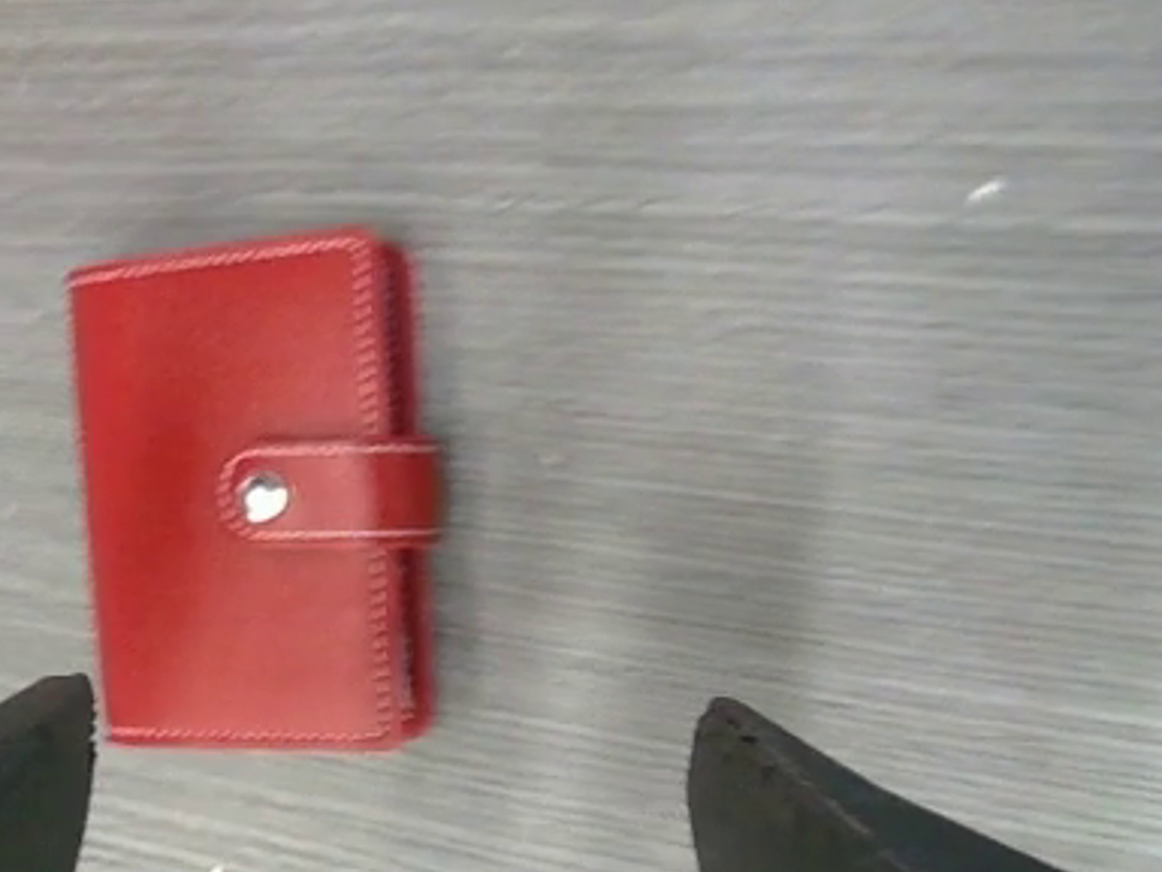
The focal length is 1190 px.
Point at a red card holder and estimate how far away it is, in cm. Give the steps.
Pixel: (264, 481)
Opposite edges: (241, 247), (283, 746)
Size in the image = √((283 - 241)² + (746 - 247)²) = 501 px
True size ≈ 10.1 cm
Depth = focal length × true size / size in the image = 1190 × 10.1 / 501 = 24.0 cm
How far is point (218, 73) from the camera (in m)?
0.257
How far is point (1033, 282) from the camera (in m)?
0.206
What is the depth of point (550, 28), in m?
0.232
